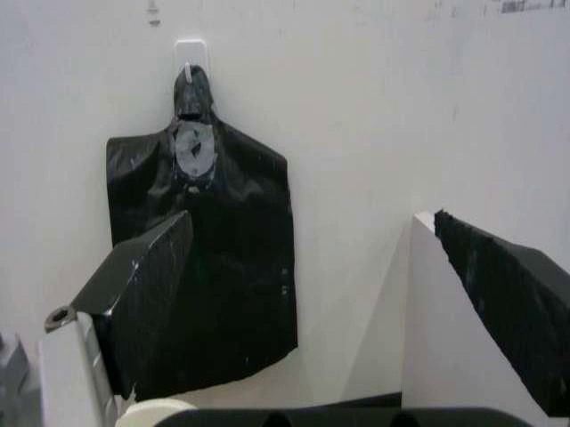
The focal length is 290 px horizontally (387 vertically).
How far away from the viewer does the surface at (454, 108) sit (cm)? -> 45.4 cm.
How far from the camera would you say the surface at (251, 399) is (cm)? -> 54.8 cm.
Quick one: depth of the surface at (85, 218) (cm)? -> 46.7 cm.
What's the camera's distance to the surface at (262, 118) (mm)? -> 444 mm.
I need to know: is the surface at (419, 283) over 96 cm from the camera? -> No.
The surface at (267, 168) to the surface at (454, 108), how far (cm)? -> 30.6 cm.
